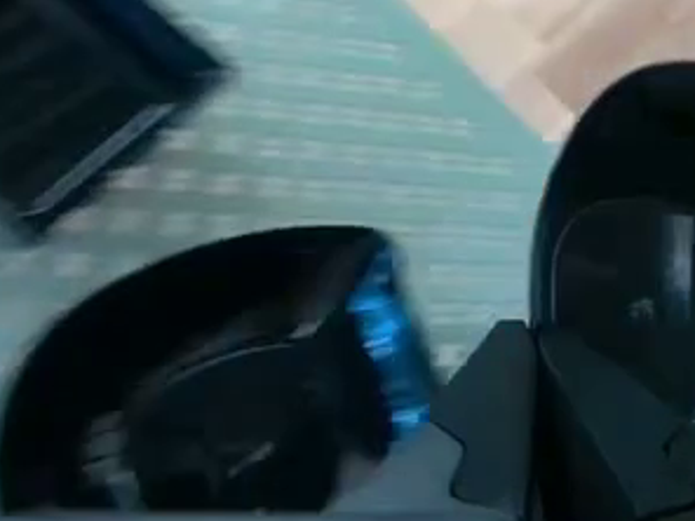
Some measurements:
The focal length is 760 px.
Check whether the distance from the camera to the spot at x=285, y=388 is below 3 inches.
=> no
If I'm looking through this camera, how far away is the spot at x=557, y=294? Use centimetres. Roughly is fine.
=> roughly 12 centimetres
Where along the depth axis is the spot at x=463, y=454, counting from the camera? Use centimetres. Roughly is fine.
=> roughly 7 centimetres
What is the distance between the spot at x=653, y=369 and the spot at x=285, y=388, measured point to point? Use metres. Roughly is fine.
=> roughly 0.08 metres
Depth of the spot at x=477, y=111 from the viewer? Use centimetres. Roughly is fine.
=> roughly 23 centimetres
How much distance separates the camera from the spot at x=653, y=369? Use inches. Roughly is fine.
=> roughly 5 inches
